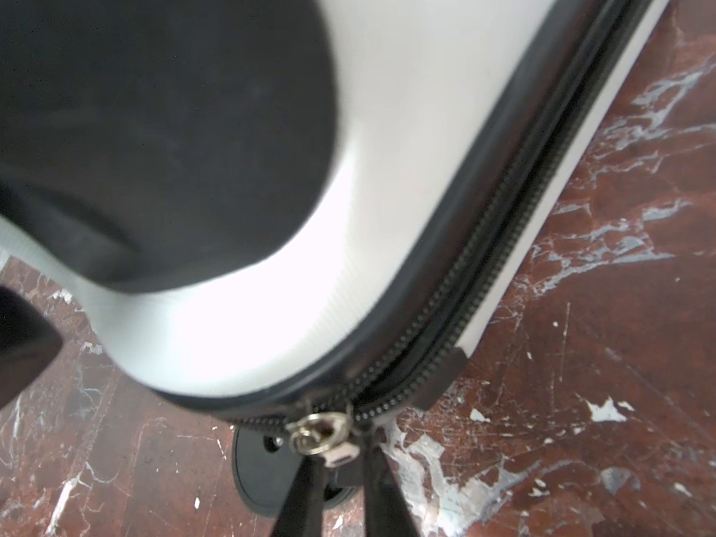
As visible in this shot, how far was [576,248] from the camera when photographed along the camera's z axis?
0.558 feet

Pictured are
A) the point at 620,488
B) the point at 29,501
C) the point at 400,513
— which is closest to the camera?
the point at 400,513

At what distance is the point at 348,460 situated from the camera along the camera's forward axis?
0.286ft

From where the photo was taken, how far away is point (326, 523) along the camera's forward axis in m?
0.164

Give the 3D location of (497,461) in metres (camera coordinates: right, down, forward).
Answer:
(0.062, 0.081, 0.148)

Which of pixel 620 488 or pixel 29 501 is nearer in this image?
pixel 620 488

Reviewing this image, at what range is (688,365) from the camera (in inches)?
5.45

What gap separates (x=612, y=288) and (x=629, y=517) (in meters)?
0.086

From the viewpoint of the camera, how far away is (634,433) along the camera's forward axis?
5.35 inches

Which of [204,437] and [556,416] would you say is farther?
[204,437]

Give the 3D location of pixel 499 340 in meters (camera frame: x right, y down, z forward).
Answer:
(0.070, 0.034, 0.167)

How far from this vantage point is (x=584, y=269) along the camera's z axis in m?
0.165

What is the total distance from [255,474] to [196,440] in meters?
0.061

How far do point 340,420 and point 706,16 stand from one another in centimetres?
27.6

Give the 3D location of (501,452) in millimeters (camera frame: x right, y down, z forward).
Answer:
(64, 77, 149)

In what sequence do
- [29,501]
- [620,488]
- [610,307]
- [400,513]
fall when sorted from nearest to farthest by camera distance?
1. [400,513]
2. [620,488]
3. [610,307]
4. [29,501]

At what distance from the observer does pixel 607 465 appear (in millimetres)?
135

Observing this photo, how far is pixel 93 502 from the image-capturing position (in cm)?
22.6

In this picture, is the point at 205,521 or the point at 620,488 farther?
the point at 205,521

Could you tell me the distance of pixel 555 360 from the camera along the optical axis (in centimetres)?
15.5

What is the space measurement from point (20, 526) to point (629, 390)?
1.408ft

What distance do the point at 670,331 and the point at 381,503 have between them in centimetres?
14.8

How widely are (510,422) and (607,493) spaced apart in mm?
38
